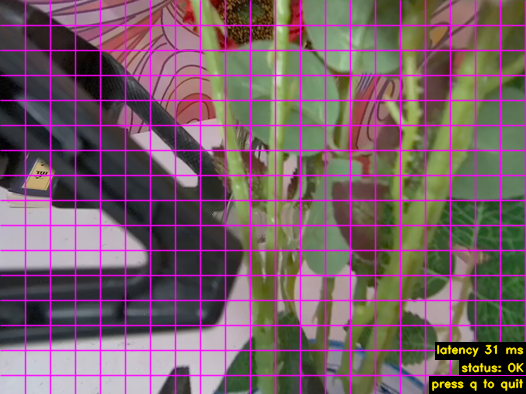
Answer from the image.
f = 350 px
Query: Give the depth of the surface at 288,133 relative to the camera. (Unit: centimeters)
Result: 10.8
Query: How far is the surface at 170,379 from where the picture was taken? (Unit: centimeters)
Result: 8.7
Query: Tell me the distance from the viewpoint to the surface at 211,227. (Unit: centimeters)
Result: 5.7
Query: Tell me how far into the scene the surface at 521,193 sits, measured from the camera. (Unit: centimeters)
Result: 8.7
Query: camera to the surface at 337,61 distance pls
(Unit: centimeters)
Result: 9.6
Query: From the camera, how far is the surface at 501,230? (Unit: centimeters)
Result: 9.6
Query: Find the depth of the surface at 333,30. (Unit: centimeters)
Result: 9.3
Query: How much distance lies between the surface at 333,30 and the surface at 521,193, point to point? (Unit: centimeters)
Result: 5.9
